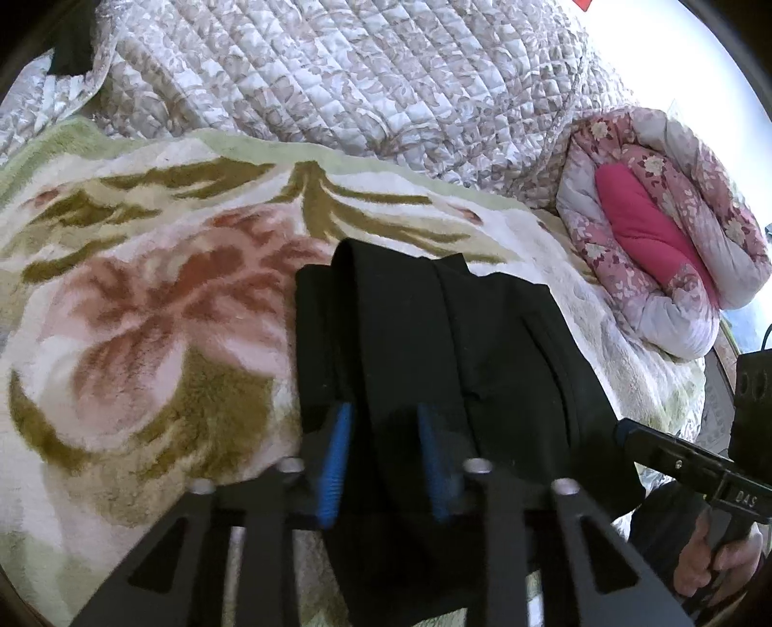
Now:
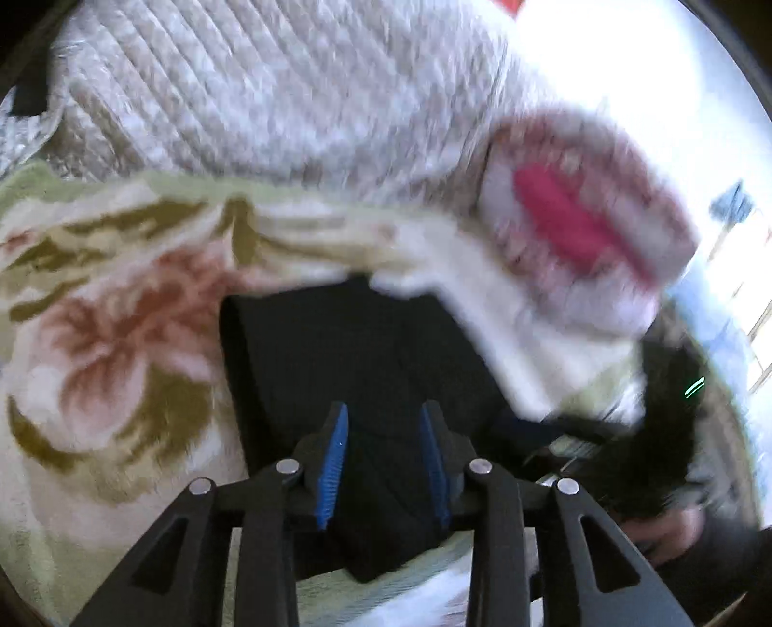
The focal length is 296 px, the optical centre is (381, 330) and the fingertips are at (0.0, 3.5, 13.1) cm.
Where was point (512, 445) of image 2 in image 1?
[626, 455]
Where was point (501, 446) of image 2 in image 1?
[614, 456]
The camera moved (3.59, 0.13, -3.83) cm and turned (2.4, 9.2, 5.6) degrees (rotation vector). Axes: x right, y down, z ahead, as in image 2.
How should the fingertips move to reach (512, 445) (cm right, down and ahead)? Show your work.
Same point in image 1: (626, 455)
Lens distortion: too large to triangulate
Estimated depth ≈ 17.4 cm
Right of the camera ≈ 8.8 cm
Down from the camera ≈ 7.7 cm
From the fingertips = (right, down, depth) - fingertips = (8.8, 7.7, 17.4) - (0.0, 3.5, 13.1) = (8.8, 4.2, 4.3) cm
Between the fingers? no
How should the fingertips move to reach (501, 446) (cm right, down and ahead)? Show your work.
Same point in image 1: (614, 456)
Lens distortion: too large to triangulate
Estimated depth ≈ 17.9 cm
Right of the camera ≈ 8.2 cm
Down from the camera ≈ 8.0 cm
From the fingertips = (right, down, depth) - fingertips = (8.2, 8.0, 17.9) - (0.0, 3.5, 13.1) = (8.2, 4.5, 4.8) cm
Between the fingers? no
